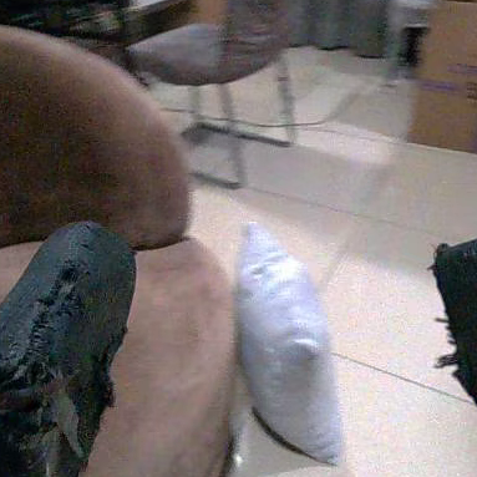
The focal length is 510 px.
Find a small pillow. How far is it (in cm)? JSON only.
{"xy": [285, 344], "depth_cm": 68.6}
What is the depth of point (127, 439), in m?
0.55
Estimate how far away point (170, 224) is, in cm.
82.8
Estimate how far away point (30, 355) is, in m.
0.06
